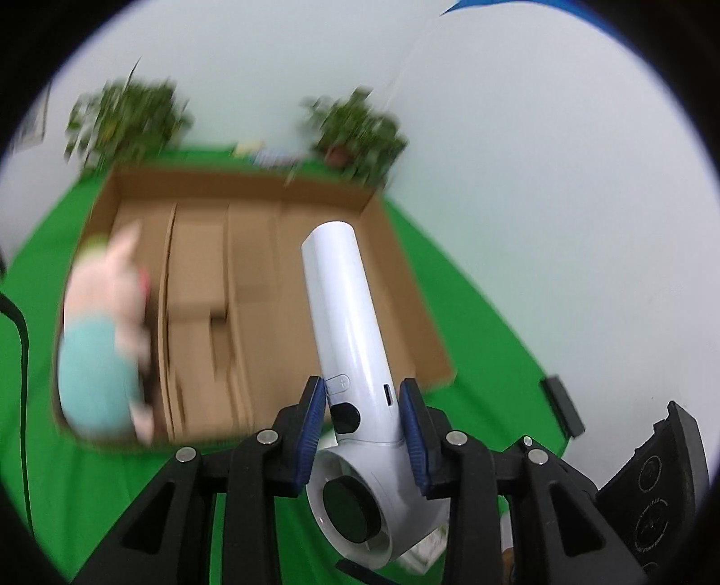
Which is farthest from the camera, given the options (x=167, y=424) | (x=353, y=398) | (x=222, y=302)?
(x=222, y=302)

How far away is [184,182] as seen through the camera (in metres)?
0.32

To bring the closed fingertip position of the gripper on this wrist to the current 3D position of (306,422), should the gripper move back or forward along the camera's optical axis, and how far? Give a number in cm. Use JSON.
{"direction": "back", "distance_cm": 4.3}

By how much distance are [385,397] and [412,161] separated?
1.02 metres

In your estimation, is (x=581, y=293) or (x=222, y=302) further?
(x=581, y=293)

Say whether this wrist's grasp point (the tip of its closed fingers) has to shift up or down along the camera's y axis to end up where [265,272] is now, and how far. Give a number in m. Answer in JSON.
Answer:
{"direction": "up", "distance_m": 0.078}

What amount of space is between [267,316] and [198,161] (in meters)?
0.77

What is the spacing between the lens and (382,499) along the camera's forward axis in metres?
0.08

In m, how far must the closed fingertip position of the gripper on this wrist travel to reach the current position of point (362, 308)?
0.03

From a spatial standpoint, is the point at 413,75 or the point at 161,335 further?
the point at 413,75

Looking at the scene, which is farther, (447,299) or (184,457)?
(447,299)

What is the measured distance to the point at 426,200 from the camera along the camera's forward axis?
0.90 meters

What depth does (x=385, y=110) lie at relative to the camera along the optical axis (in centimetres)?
105.0

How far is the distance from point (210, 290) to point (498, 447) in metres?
0.45

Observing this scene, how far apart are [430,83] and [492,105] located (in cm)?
34.3

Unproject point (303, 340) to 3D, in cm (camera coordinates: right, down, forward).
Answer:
(-7.4, 4.5, 34.1)

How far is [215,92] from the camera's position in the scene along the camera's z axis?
0.73 meters

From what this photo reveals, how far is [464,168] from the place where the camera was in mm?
743

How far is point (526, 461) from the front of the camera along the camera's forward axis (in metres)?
0.06

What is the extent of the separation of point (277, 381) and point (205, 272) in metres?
0.15

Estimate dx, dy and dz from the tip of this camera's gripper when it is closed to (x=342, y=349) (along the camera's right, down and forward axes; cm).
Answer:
(-0.9, -1.5, -0.6)

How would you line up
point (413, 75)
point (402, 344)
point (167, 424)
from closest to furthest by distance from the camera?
point (167, 424) → point (402, 344) → point (413, 75)

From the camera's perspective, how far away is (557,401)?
46.5 centimetres

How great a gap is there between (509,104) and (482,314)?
0.62 metres

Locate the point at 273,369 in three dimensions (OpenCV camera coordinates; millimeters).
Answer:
(-102, 74, 304)

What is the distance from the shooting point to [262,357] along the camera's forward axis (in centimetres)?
30.5

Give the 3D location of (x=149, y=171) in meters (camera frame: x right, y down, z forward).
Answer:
(-0.301, -0.189, 0.274)
